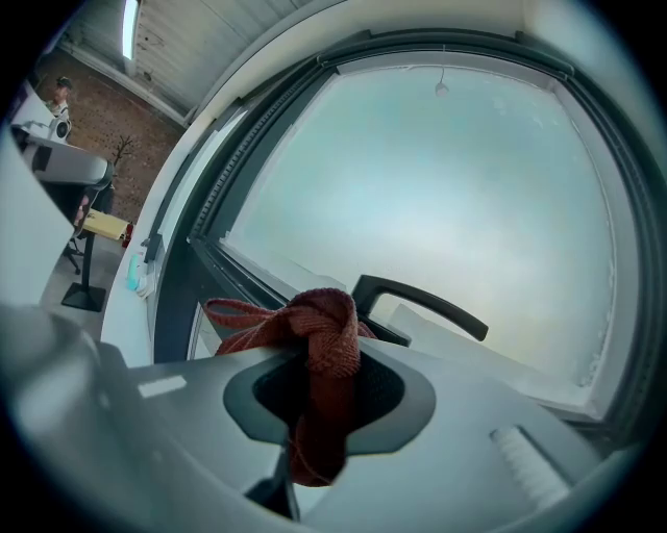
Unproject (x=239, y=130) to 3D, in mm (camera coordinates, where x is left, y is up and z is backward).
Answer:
(251, 353, -316)

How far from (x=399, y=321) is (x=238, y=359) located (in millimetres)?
157

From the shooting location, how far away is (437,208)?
173mm

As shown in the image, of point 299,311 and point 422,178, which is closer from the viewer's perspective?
point 299,311

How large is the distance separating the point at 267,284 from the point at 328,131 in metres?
0.361

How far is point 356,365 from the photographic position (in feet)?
0.250

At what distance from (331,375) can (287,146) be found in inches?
19.41

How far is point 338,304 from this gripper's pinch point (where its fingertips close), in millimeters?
35

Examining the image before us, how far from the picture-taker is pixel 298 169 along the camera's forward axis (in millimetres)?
312

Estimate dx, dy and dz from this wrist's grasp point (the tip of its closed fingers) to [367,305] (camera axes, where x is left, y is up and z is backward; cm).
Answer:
(-4.2, 0.9, -4.4)

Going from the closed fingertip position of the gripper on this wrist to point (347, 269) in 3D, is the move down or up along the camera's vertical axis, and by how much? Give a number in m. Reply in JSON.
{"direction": "up", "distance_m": 0.042}

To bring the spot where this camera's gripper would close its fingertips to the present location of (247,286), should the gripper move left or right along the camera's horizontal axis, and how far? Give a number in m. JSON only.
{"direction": "left", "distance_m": 0.102}

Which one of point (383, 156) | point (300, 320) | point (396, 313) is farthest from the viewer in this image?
point (383, 156)

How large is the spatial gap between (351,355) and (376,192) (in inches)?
8.42

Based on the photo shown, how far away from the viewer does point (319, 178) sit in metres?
0.275

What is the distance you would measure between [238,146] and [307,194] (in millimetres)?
275

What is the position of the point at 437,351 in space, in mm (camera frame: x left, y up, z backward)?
(-113, -98, -138)

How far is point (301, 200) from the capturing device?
280 mm

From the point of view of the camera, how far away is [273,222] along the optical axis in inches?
11.81

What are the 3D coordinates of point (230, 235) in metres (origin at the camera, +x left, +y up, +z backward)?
(0.263, 0.065, -0.368)

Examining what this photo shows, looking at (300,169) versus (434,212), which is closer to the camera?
(434,212)

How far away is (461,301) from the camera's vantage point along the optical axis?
14.1cm

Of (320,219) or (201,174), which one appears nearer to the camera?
(320,219)

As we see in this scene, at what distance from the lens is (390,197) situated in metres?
0.205

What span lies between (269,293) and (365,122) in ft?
1.227

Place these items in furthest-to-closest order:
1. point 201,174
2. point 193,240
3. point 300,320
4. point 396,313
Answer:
point 201,174, point 193,240, point 396,313, point 300,320

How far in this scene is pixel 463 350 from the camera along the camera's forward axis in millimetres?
126
